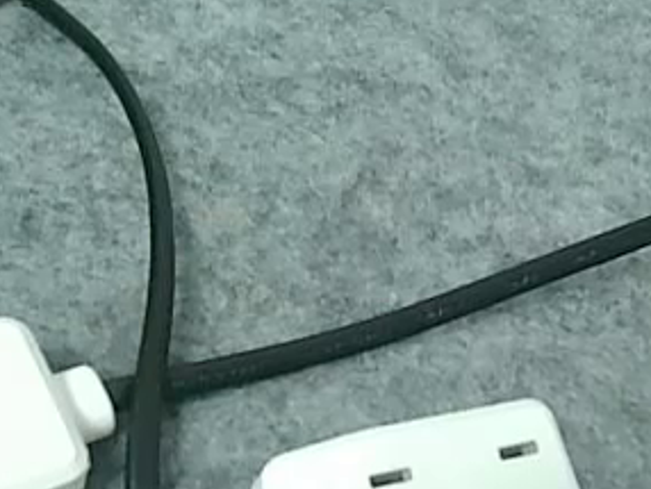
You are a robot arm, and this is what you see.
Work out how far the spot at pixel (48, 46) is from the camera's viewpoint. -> It's roughly 0.203 meters from the lens.
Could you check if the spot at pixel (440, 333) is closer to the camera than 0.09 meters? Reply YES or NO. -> NO
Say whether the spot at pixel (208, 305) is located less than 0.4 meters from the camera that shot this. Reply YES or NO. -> YES
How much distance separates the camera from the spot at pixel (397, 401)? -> Approximately 0.180 meters.
